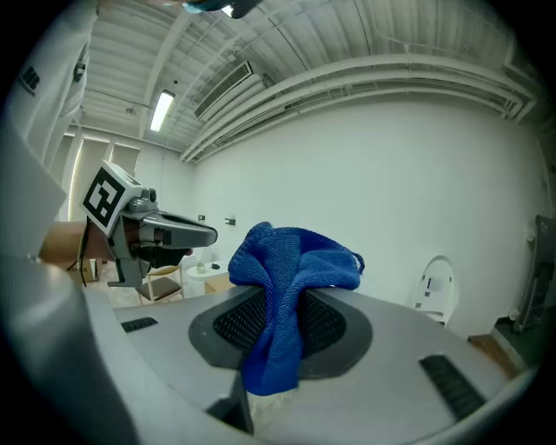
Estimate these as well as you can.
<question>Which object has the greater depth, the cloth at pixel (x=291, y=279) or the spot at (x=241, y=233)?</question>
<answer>the spot at (x=241, y=233)</answer>
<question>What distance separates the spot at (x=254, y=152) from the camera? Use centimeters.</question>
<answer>approximately 195.1 centimeters</answer>
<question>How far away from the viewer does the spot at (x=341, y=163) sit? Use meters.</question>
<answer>approximately 1.195 meters</answer>
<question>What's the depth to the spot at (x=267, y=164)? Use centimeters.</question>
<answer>approximately 177.3 centimeters</answer>
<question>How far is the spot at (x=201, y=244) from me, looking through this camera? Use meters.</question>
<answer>approximately 0.170 meters</answer>
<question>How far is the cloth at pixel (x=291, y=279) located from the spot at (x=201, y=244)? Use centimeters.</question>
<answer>approximately 13.9 centimeters</answer>
